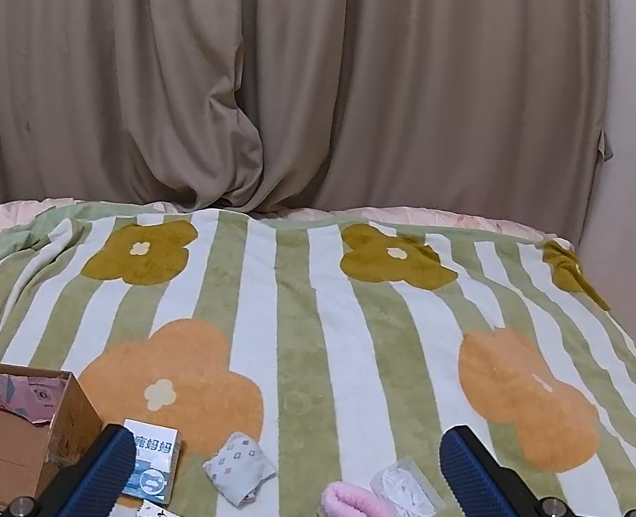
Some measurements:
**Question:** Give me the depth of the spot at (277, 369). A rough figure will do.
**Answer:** 468 millimeters

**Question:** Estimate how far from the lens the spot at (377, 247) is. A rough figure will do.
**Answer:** 781 millimeters

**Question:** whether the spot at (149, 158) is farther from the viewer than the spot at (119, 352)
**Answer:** yes

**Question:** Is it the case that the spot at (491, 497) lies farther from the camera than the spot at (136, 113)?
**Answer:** no

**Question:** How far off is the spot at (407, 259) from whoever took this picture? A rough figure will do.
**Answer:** 750 millimeters

